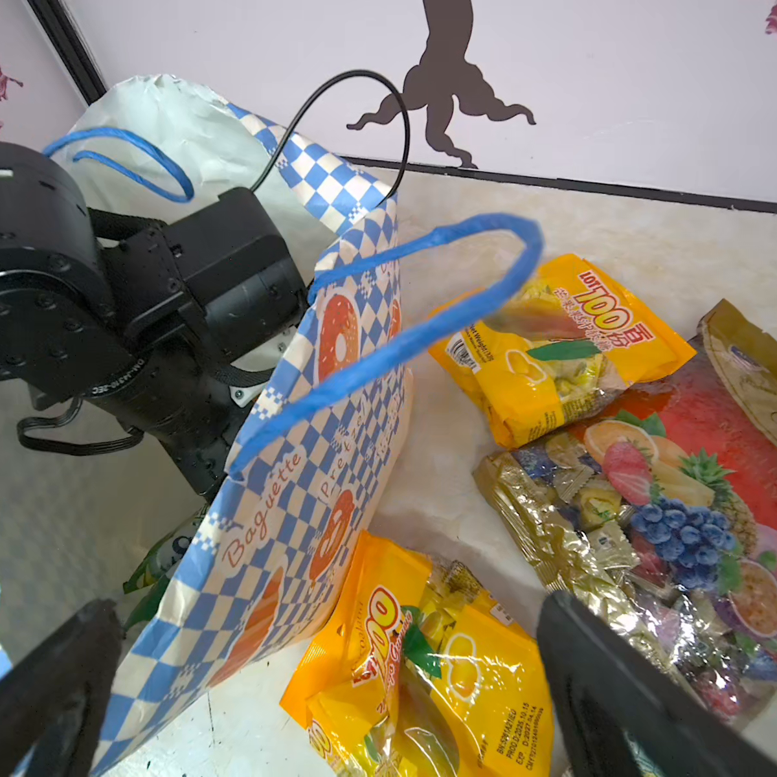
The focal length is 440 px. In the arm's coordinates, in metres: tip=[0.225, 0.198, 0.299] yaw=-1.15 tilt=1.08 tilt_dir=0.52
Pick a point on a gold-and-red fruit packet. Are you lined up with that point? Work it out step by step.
Gold-and-red fruit packet: at (732, 471)
Where the gripper would land if lowered vertically: (387, 662)
Error right in the image ≈ 0.249 m
Error up in the image ≈ 0.102 m
Image right, in the arm's axes = (cos(yaw), sin(yaw)) = (cos(-1.15), sin(-1.15)) = (0.408, -0.913)
Image up, in the arm's axes = (-sin(yaw), cos(yaw)) = (0.913, 0.408)
Move = error right · image right + error up · image up = 0.249 · (0.408, -0.913) + 0.102 · (0.913, 0.408) = (0.195, -0.186) m
Target = tip + move = (0.225, 0.198) + (0.195, -0.186) = (0.420, 0.012) m
Length of the move = √(0.195² + (-0.186)²) = 0.269 m
Lined up (within 0.02 m)? 0.269 ≥ 0.02, so no
